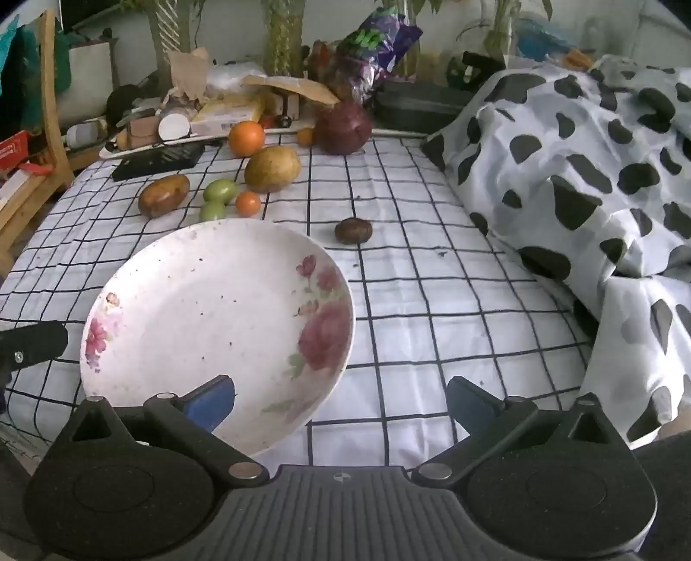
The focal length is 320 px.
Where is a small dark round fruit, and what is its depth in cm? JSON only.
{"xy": [353, 230], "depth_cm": 28.6}
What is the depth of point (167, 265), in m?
0.251
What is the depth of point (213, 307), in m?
0.238
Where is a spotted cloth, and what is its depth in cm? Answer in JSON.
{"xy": [572, 168], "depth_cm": 28.4}
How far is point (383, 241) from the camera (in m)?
0.301
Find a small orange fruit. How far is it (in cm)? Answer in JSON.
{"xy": [245, 139], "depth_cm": 38.0}
